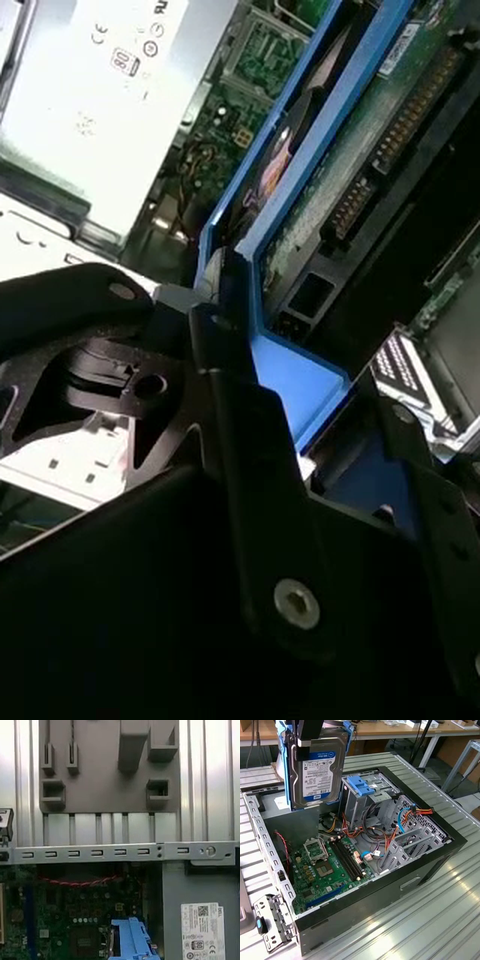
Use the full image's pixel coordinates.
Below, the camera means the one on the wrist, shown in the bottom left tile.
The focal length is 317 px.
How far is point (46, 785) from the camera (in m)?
0.44
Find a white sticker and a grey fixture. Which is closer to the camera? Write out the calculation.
White sticker: pixel (202, 931), depth: about 31.7 cm
Grey fixture: pixel (106, 747), depth: about 46.5 cm
Depths: 31.7 < 46.5
Answer: white sticker
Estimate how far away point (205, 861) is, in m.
0.30
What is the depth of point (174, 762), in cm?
47.0
